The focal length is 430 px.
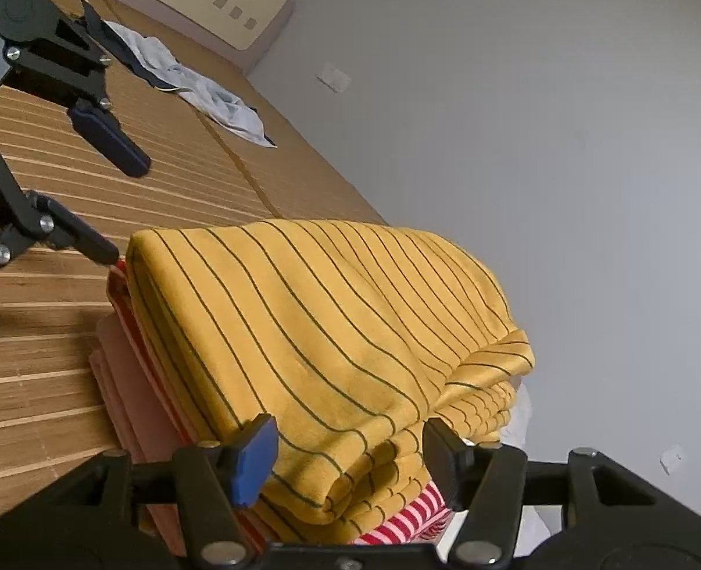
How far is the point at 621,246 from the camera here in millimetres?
1275

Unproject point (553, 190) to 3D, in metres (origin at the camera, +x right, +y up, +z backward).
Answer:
(0.717, 0.349, -1.398)

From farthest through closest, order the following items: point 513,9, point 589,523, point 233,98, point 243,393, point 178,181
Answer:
point 513,9, point 233,98, point 178,181, point 243,393, point 589,523

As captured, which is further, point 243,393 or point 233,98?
point 233,98

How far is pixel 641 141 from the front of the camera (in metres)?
1.245

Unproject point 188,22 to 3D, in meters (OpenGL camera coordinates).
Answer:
(-0.730, 1.214, -1.612)

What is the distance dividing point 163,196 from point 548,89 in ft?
4.885

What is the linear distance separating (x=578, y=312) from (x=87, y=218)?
142.8cm

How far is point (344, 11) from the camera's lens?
186.0 centimetres

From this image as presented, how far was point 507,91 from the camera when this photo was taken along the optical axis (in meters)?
1.493

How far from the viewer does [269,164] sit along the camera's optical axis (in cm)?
100.6

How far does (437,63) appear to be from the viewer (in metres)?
1.634

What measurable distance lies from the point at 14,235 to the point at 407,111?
1.729 metres

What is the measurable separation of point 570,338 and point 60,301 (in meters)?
1.455

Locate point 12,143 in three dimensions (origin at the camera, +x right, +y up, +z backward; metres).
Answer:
(-0.362, 0.163, -0.342)

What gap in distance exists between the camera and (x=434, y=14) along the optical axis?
5.425ft

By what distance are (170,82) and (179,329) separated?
94.6 centimetres

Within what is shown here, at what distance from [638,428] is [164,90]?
1.733 metres

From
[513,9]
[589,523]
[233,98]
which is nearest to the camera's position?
[589,523]

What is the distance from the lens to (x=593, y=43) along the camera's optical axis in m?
1.326

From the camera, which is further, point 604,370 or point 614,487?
point 604,370

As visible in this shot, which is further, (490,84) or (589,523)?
(490,84)

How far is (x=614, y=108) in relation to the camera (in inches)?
50.92
